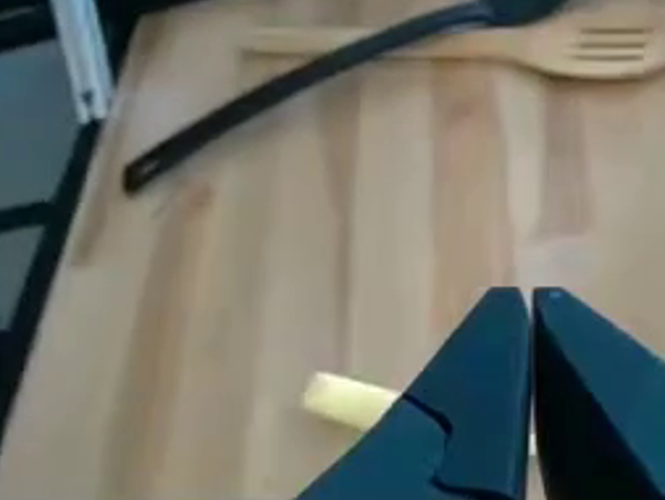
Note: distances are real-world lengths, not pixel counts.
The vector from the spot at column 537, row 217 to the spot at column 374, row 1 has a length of 23.4 cm.
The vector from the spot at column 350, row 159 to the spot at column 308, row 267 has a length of 7.5 cm.
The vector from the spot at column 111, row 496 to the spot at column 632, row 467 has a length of 39.4 cm.
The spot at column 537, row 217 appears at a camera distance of 42.6 cm.
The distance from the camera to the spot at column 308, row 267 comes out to 46.4 cm.
